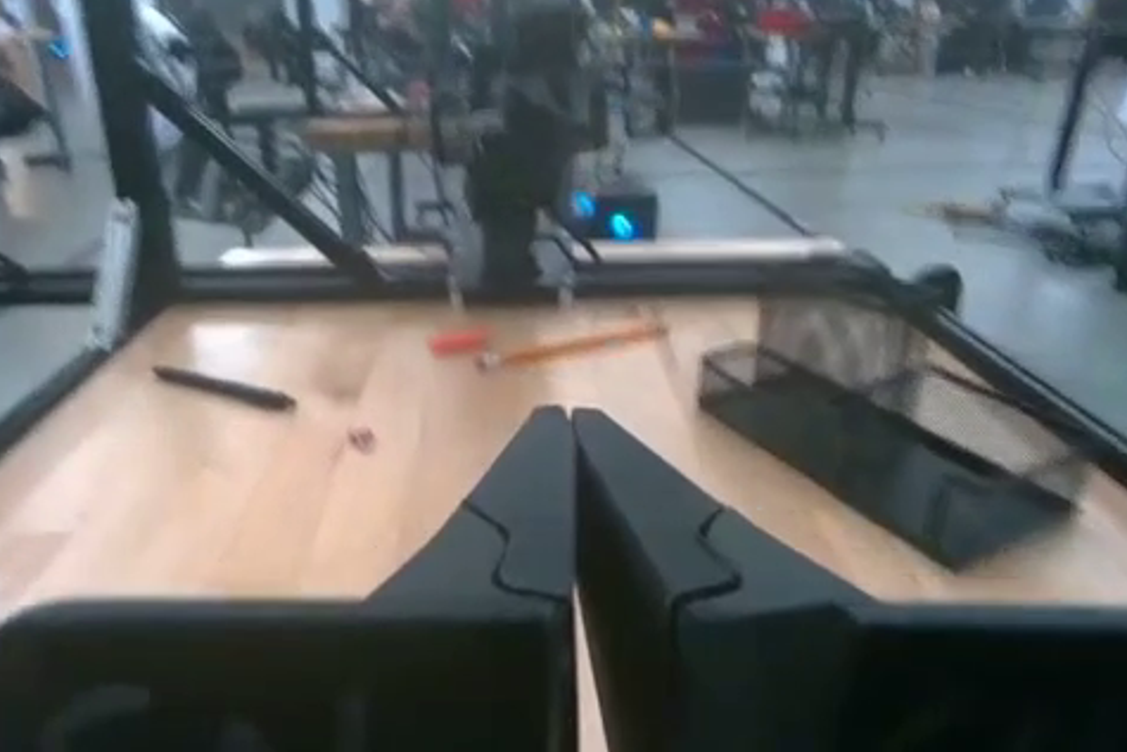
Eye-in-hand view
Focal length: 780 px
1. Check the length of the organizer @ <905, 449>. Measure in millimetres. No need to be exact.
approx. 195 millimetres
